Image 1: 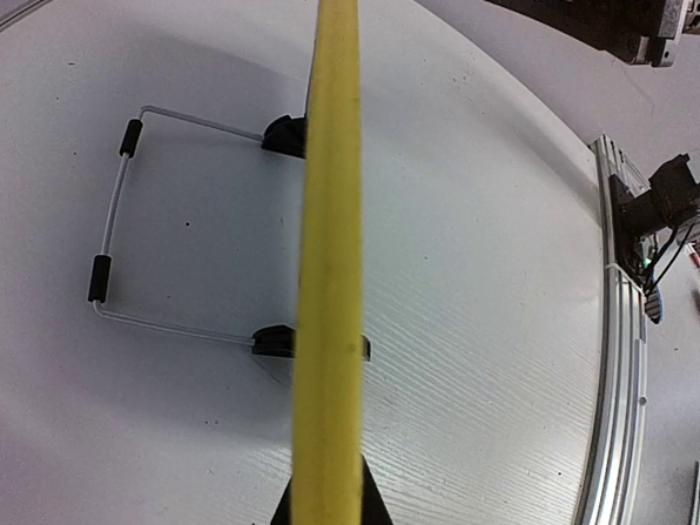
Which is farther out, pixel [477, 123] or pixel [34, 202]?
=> pixel [477, 123]
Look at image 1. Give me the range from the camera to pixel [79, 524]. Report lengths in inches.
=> about 6.0 inches
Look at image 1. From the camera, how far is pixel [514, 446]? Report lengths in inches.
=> about 11.6 inches
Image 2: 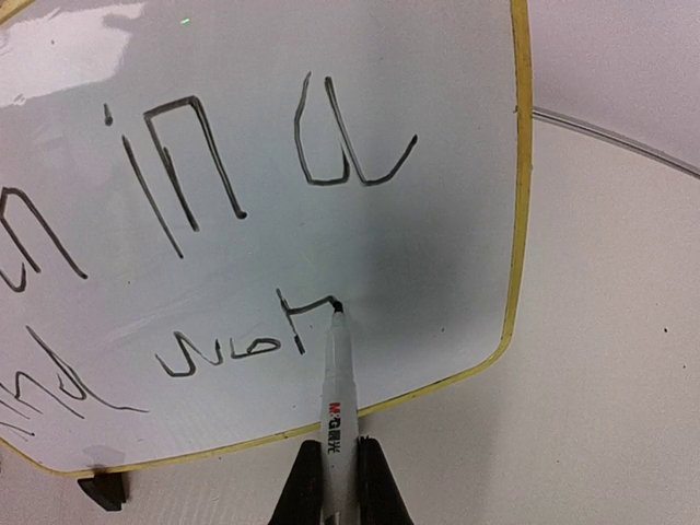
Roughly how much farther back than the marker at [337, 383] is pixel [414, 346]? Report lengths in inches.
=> about 2.4 inches
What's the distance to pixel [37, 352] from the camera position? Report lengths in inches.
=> about 4.6 inches
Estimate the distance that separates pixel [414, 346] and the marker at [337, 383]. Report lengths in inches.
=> about 2.8 inches
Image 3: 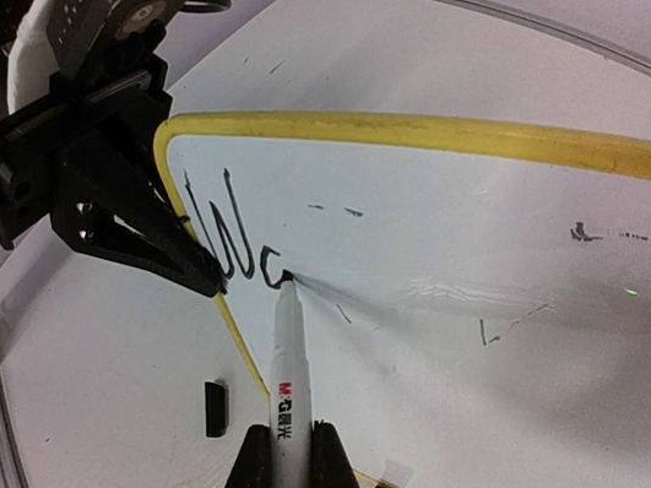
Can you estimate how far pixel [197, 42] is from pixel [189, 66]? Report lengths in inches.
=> about 1.6 inches
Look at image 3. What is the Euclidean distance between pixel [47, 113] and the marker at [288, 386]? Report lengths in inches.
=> about 5.4 inches
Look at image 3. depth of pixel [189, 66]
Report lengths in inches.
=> about 23.5 inches
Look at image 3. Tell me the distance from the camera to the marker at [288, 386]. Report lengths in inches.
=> about 3.8 inches
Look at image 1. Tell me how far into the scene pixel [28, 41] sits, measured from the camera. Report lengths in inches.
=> about 9.4 inches
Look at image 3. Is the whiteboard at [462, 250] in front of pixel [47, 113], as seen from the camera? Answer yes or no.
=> yes
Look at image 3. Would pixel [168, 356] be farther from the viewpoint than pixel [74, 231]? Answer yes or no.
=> yes
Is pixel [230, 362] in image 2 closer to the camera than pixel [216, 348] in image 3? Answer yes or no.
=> yes
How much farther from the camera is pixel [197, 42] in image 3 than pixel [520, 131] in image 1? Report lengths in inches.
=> 3.6 inches
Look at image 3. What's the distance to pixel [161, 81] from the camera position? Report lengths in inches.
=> about 7.4 inches
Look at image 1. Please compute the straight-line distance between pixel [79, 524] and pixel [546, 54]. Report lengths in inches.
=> about 30.6 inches
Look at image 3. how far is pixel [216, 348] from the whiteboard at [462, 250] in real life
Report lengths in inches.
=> about 10.4 inches
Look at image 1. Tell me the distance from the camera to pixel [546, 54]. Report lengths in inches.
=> about 21.2 inches
